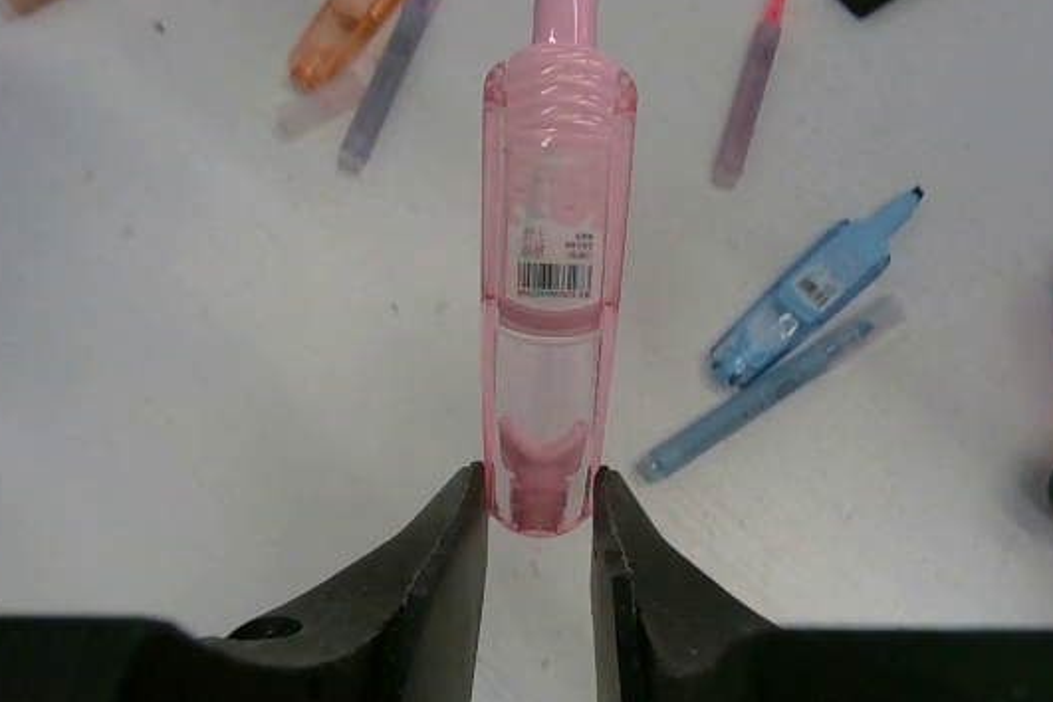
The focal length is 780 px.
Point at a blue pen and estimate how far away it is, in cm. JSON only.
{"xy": [847, 258], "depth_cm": 30.2}
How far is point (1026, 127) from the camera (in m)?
0.33
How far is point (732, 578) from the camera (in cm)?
28.5
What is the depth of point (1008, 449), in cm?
29.3
